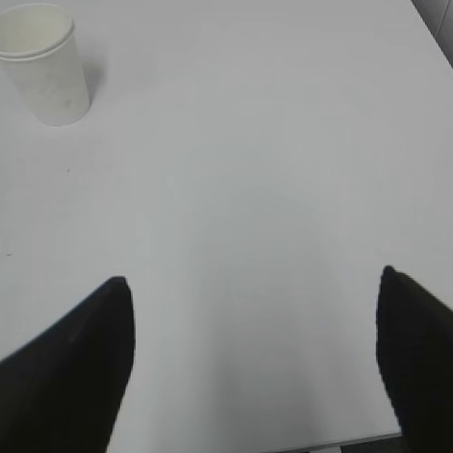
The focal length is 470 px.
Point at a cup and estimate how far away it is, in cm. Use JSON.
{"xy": [31, 37], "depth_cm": 43.2}
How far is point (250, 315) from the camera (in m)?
0.34
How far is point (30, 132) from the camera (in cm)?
44.8
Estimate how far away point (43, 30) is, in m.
0.43
